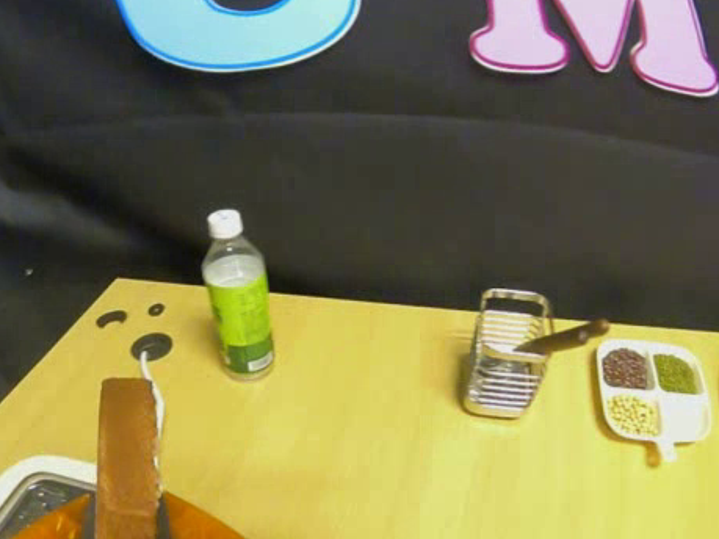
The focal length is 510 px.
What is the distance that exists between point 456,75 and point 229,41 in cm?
26.5

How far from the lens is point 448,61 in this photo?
54.1cm

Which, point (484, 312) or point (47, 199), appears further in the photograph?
point (47, 199)

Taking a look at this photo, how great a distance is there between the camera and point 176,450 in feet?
1.523

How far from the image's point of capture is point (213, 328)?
644 mm

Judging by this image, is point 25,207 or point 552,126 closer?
point 552,126

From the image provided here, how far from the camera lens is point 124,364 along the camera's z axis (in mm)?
579

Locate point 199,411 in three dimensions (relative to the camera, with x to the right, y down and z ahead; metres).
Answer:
(-0.165, 0.177, 0.516)

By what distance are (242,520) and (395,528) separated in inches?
5.45

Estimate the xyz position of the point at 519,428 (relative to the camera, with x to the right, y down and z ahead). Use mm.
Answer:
(181, 175, 498)

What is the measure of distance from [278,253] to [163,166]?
0.682 feet

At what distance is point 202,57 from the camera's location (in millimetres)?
553

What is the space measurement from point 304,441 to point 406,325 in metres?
0.224

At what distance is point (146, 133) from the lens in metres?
0.617

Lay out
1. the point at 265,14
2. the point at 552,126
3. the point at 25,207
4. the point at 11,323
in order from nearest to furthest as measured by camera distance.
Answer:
the point at 265,14 < the point at 552,126 < the point at 25,207 < the point at 11,323

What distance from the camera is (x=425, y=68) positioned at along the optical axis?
21.57 inches

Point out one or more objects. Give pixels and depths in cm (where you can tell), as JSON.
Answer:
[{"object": "wooden table", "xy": [401, 497], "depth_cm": 42.9}, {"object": "wire rack", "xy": [505, 353]}, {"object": "toaster", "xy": [28, 500], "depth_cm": 23.3}, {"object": "green-labelled bottle", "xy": [238, 295], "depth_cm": 49.4}]

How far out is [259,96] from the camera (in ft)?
1.910
